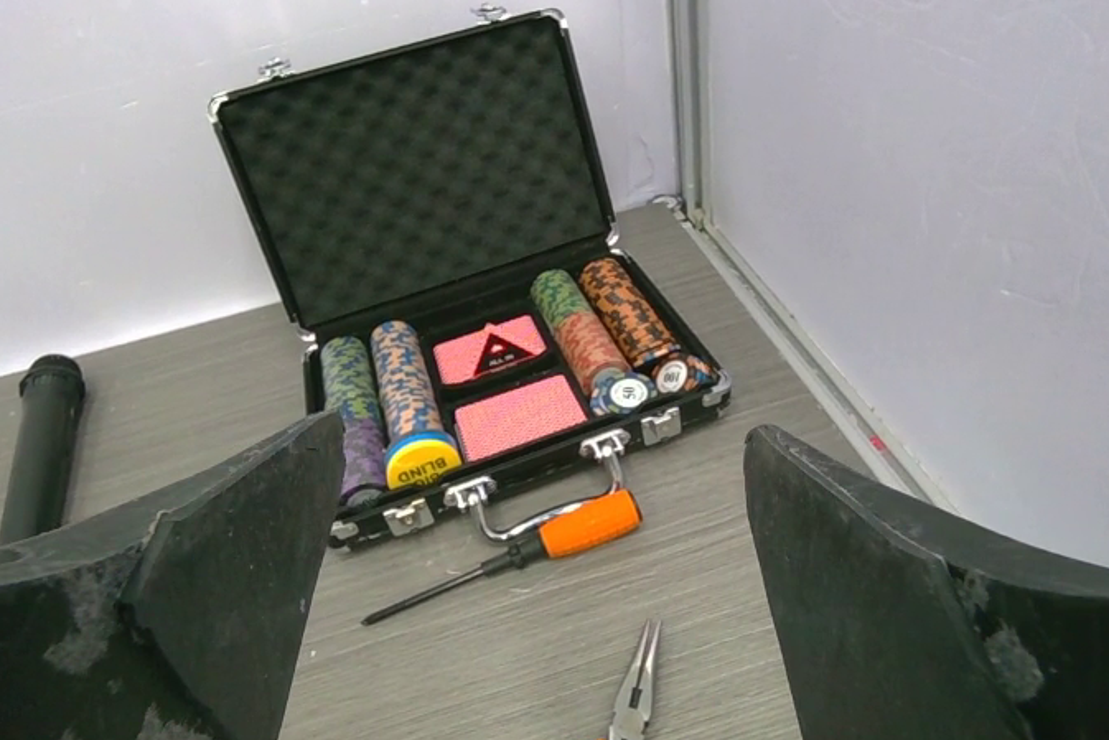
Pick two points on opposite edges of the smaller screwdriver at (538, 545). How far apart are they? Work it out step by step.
True span ≈ 15.7 cm
Edge pixels: (406, 598), (637, 506)
Span in the image = √((637 - 406)² + (598 - 506)²) = 249 px
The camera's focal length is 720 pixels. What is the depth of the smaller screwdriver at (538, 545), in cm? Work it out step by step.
Depth = focal length × true span / span in the image = 720 × 15.7 / 249 = 45.4 cm
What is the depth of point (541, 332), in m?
0.606
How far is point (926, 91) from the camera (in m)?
0.396
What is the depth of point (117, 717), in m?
0.075
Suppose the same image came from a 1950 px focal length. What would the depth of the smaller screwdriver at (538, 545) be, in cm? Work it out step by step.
Depth = focal length × true span / span in the image = 1950 × 15.7 / 249 = 123.0 cm
